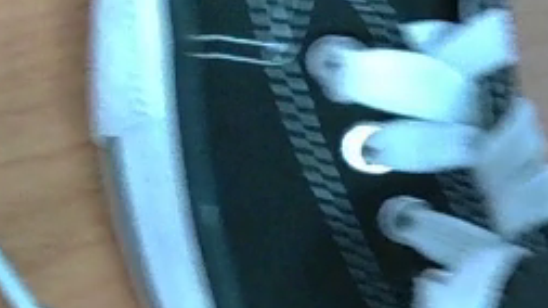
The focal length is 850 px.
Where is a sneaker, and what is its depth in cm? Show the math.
Location: (332, 181)
Edge pixels: (127, 250), (540, 134)
Apparent size = sqrt((540 - 127)**2 + (250 - 134)**2) = 429 px
Actual size ~ 7.9 cm
Distance = focal length * actual size / apparent size = 850 * 7.9 / 429 = 15.7 cm
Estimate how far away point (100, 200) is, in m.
0.162
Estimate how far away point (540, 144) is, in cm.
15.9
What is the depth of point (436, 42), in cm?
16.2
